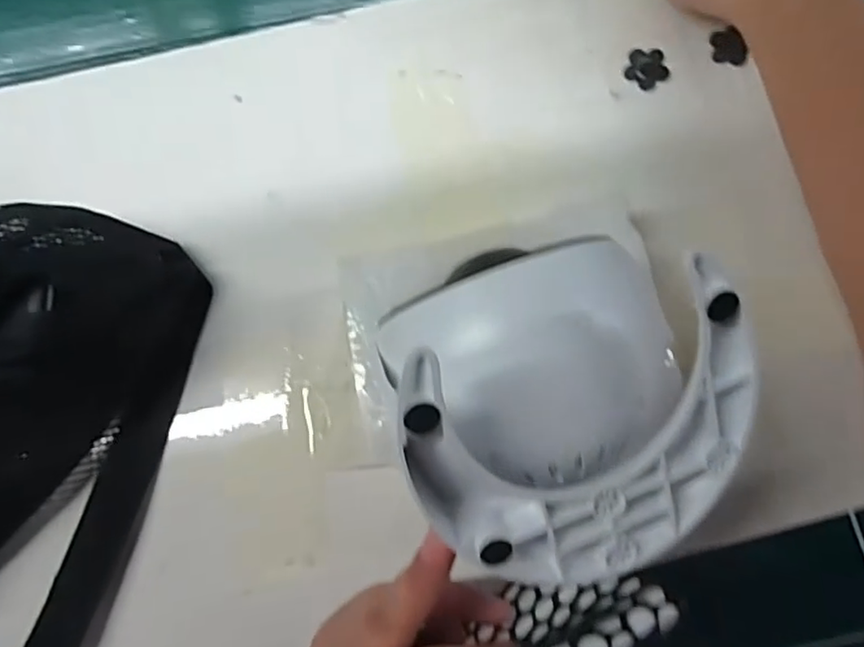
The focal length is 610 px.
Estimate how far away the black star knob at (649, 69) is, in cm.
35.8
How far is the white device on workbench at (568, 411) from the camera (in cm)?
22.4
